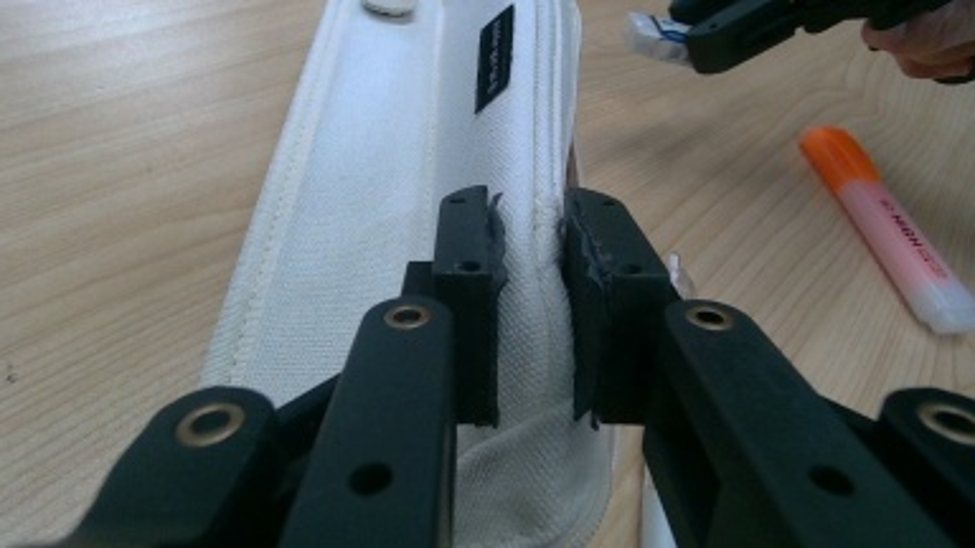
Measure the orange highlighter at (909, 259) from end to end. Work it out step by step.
Physical size ≈ 12.1 cm
Endpoints: (813, 130), (963, 331)
Size in the image = sqrt((963 - 813)^2 + (331 - 130)^2) = 251 px
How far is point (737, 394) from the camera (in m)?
0.061
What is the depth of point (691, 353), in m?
0.069
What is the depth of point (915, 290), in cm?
24.3
